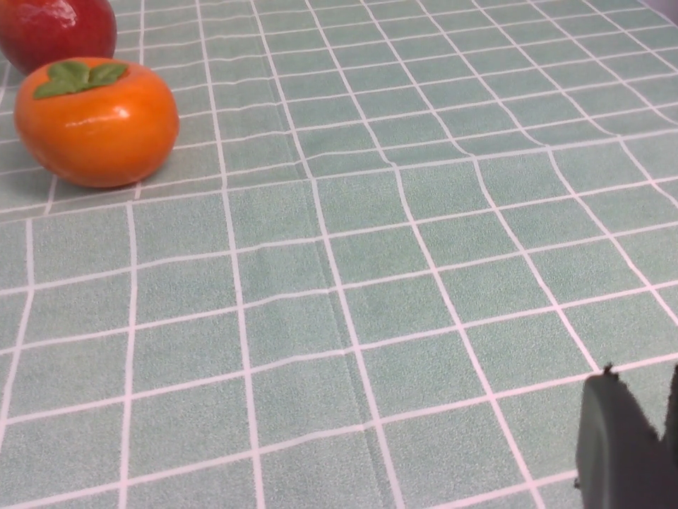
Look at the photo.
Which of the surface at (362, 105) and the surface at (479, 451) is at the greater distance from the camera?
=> The surface at (362, 105).
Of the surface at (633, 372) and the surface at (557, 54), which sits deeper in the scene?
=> The surface at (557, 54).
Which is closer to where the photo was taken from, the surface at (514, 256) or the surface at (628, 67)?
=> The surface at (514, 256).
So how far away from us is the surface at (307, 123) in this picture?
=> 431 mm.
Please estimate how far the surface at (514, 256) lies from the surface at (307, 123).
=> 181 mm.
